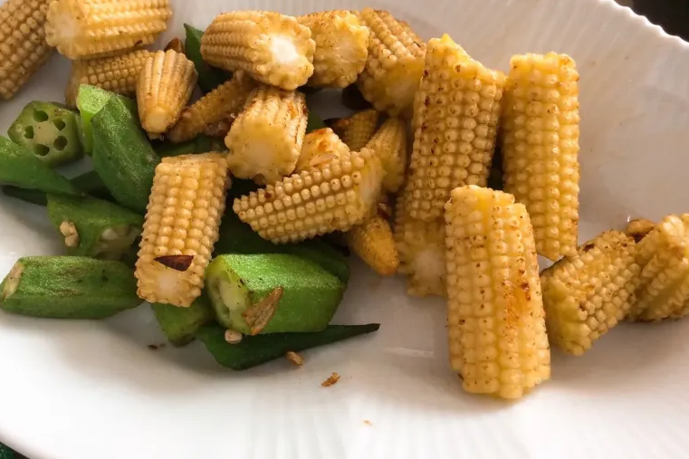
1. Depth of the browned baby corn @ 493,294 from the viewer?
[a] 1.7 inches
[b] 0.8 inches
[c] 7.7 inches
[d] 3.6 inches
[c] 7.7 inches
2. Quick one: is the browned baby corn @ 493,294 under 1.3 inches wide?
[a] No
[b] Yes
[b] Yes
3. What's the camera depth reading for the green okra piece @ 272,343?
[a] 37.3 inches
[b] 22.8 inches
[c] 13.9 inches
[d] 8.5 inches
[d] 8.5 inches
